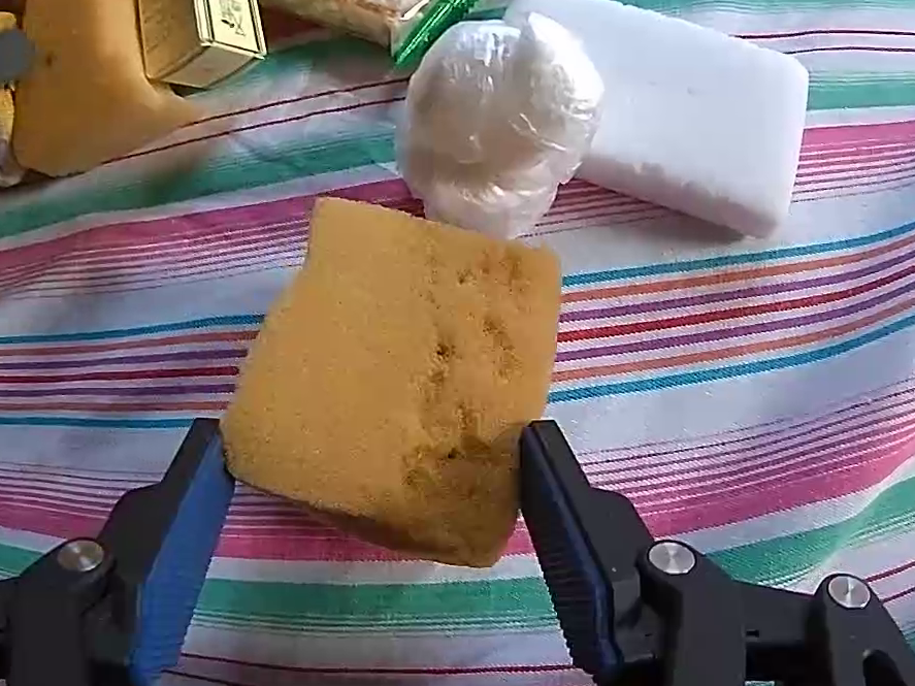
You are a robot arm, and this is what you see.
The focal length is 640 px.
(1) Could you estimate how far the yellow sponge seen at (407, 370) is from the camera?
1. 2.6 inches
2. 4.6 inches
Solution: 2.
(2) the yellow sponge seen at (407, 370) how wide
1. 0.5 inches
2. 4.5 inches
3. 1.1 inches
4. 2.2 inches
Solution: 4.
